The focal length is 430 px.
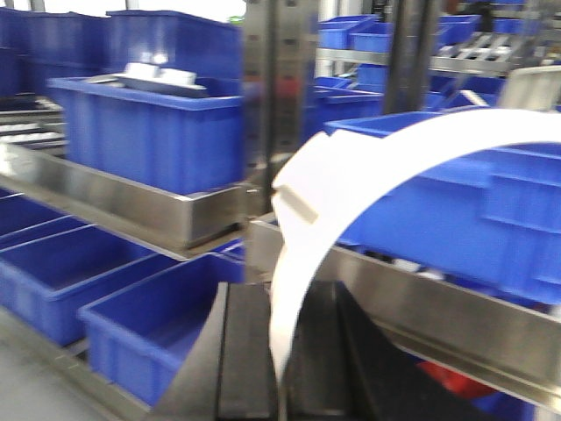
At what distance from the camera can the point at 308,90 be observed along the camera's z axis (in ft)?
2.241

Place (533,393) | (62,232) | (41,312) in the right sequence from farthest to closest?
(62,232), (41,312), (533,393)

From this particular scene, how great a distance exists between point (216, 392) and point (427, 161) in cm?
6.2

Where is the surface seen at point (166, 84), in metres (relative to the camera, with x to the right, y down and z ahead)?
(-0.195, -0.193, 0.749)

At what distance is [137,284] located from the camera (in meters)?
1.110

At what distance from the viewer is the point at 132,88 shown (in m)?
0.782

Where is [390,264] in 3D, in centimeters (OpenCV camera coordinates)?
(14.1, 8.7, 54.8)

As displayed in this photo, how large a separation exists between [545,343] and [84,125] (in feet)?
2.572

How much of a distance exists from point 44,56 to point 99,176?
0.577 m

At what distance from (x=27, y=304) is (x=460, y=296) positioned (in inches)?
42.22

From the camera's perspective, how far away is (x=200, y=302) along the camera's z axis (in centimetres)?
131.7

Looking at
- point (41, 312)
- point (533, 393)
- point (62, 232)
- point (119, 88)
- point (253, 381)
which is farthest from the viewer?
point (62, 232)

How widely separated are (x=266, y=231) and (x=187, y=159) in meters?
0.184

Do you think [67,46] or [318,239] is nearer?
[318,239]

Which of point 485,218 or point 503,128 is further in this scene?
point 485,218

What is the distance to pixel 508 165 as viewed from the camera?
0.464 meters

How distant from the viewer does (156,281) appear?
1.153 meters

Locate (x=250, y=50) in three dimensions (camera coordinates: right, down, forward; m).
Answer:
(-0.045, -0.225, 0.670)

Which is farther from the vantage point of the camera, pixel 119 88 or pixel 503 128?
pixel 119 88

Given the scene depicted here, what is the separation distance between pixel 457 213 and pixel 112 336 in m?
0.774

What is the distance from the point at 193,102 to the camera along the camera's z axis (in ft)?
2.110

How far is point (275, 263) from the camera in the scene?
2.042 feet

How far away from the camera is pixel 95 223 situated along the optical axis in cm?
82.5
